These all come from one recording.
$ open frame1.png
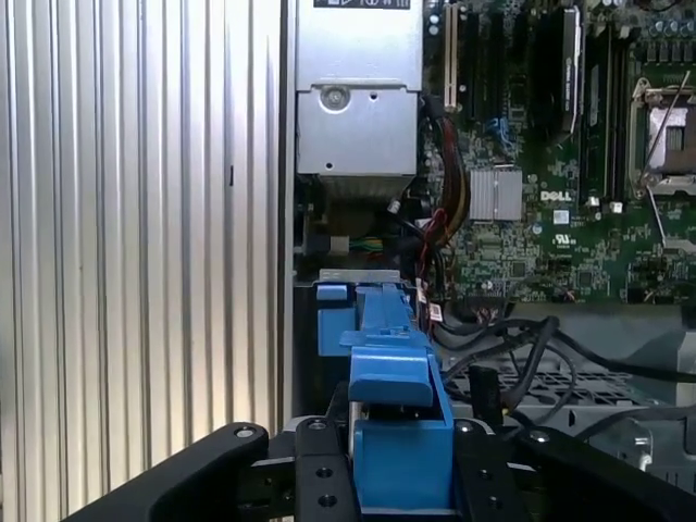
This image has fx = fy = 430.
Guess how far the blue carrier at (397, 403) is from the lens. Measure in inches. Approx. 4in.
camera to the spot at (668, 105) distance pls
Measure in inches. Approx. 14in.
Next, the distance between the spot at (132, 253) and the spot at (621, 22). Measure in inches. Approx. 18in.
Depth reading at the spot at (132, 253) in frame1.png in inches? Approx. 15in.
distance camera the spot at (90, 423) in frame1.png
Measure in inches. Approx. 15in.
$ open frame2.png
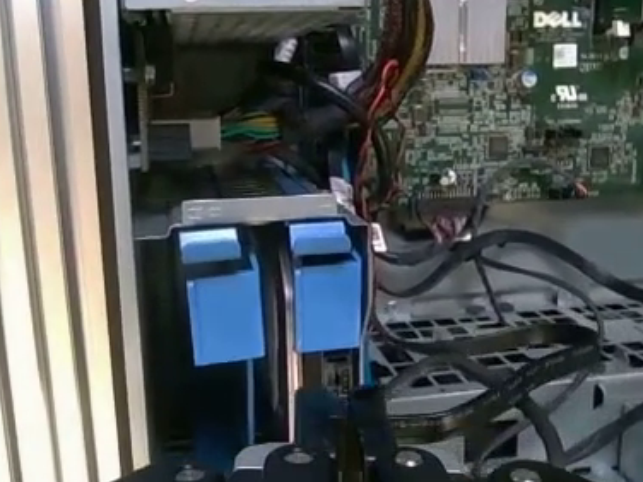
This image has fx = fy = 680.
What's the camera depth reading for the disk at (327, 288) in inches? Approx. 8in.
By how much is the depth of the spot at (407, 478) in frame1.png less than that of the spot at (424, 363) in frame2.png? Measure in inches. 8in.
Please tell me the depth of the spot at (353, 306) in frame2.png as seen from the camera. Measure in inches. Approx. 8in.
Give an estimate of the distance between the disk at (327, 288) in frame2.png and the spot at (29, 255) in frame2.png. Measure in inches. Approx. 8in.
